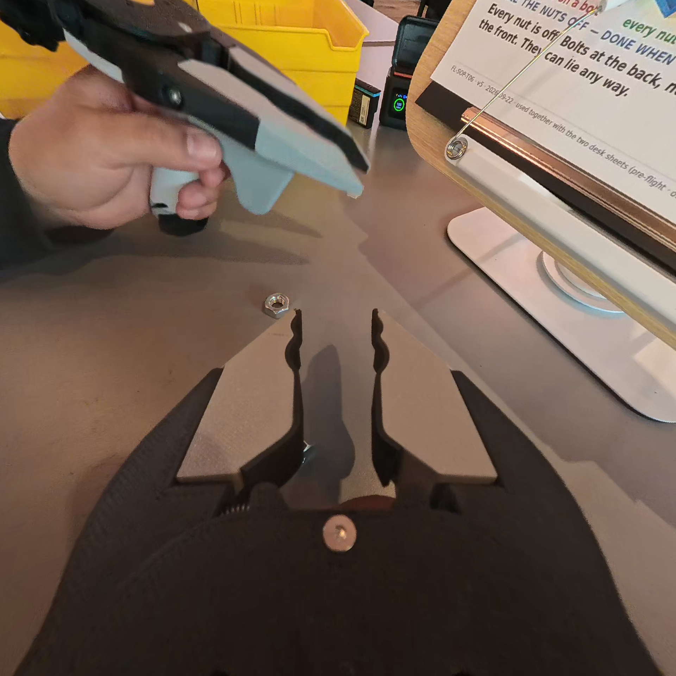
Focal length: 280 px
Tell me how far into the scene the silver hex nut at (277, 305) sits, measured from the camera. 20.9 cm
What distance is pixel (110, 127) from the camera at? 14.5 cm
How far does pixel (257, 194) lie from the point of view of this shot? 17.5 cm
Of pixel (23, 313) and pixel (344, 68), which sits deeper in the scene? pixel (344, 68)
What's the z-distance of pixel (393, 128) from the camera? 37.3 cm
quick q: pixel (321, 55) under 9.6 cm from the cam? (yes/no) no
how far between the silver hex nut at (277, 305) and pixel (344, 68) 22.0 cm
